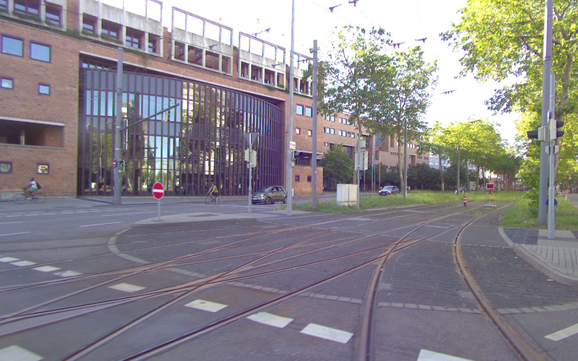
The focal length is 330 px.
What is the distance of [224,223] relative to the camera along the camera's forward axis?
11.1 m

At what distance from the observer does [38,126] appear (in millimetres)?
31784

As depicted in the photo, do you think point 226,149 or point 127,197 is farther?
point 226,149

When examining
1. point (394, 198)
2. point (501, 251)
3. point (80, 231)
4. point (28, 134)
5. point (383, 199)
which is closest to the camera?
point (501, 251)

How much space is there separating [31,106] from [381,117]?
31.2 meters

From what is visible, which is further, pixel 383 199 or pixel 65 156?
pixel 65 156

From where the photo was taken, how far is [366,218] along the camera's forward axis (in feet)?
41.5

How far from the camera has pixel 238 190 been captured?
128 feet

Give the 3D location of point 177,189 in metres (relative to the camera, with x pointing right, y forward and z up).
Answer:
(-11.26, 34.45, -0.90)

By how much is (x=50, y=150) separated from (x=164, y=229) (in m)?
27.1

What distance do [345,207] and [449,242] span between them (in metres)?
10.4

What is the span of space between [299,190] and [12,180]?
104 feet

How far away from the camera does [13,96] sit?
28.6m

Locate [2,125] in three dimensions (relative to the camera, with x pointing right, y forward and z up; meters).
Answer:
(-25.94, 31.58, 4.74)

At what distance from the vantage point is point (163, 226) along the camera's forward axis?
10.5 m

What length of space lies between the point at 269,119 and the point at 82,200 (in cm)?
2414

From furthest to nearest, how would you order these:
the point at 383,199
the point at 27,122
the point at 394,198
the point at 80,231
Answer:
the point at 27,122
the point at 394,198
the point at 383,199
the point at 80,231

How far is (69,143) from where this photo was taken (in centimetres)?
3103

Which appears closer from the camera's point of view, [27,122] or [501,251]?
[501,251]

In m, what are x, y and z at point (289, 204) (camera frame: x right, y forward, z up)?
(0.01, 19.17, -1.32)

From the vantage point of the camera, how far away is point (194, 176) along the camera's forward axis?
3541 centimetres

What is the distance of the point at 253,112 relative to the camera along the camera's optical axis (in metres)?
41.3

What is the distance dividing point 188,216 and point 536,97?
1353 cm
